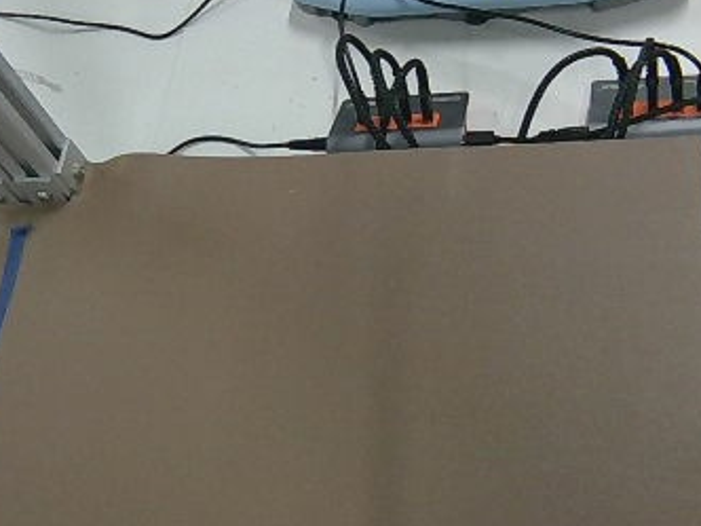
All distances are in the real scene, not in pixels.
How far off is pixel (619, 398) from pixel (482, 222)? A rough figure will do. Reply in plain English.

Straight line: 12 cm.

Which is closer: pixel (579, 13), pixel (619, 398)? Reply in plain English.

Pixel (619, 398) is nearer.

Answer this for the image: pixel (503, 15) closer to the camera than pixel (493, 478)? (Y/N)

N

camera to pixel (670, 218) distance pls
A rough figure will do. Reply in plain English.

50 cm from the camera.

I'd like to know the distance between pixel (503, 15) and pixel (493, 478). A rough figure will do. Reply in plain English.

Straight line: 36 cm.

So how far is pixel (579, 13) from pixel (670, 218)? A rough figure will do. Reply in plain English.

Best guess: 26 cm.

From the camera, how far is pixel (482, 222)? A rough figure will do. Reply in plain English.

Depth: 52 cm.

Estimate depth: pixel (670, 298). A rough figure will do. Reply in plain English.

Its depth is about 48 cm.

